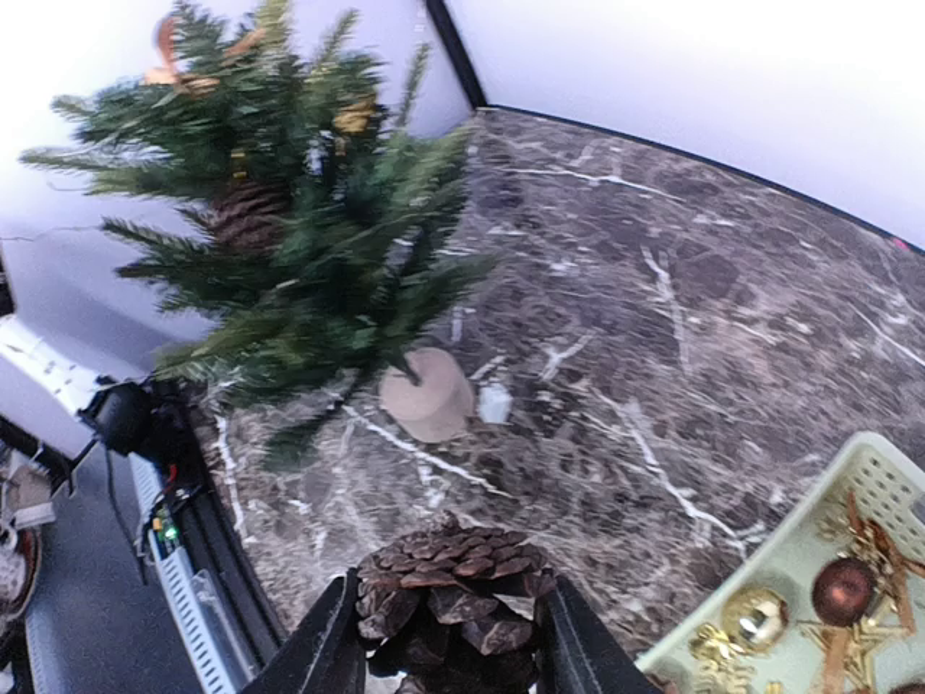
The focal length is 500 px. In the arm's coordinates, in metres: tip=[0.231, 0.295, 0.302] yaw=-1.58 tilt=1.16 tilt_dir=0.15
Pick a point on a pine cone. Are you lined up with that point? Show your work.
Pine cone: at (246, 224)
Going straight down, the gripper lands at: (451, 599)
Gap right in the image ≈ -0.114 m
Gap up in the image ≈ 0.181 m
Image right, in the arm's axes = (cos(yaw), sin(yaw)) = (cos(-1.58), sin(-1.58)) = (-0.009, -1.000)
Image up, in the arm's axes = (-sin(yaw), cos(yaw)) = (1.000, -0.009)
Move = gap right * image right + gap up * image up = -0.114 * (-0.009, -1.000) + 0.181 * (1.000, -0.009) = (0.182, 0.112) m
Target = tip + move = (0.231, 0.295) + (0.182, 0.112) = (0.413, 0.407) m
Distance to move = sqrt(0.182^2 + 0.112^2) = 0.214 m
Lined up (within 0.02 m)? 0.214 >= 0.02, so no
